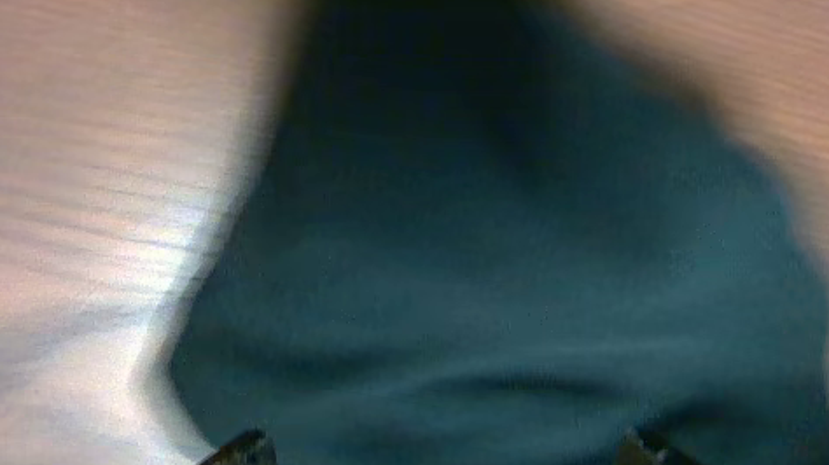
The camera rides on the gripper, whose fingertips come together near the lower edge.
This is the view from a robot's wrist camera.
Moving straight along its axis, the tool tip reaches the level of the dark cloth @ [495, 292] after 112 mm.
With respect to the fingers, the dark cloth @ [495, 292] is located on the right.
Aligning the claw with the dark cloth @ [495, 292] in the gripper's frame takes 18 mm right and 32 mm down.
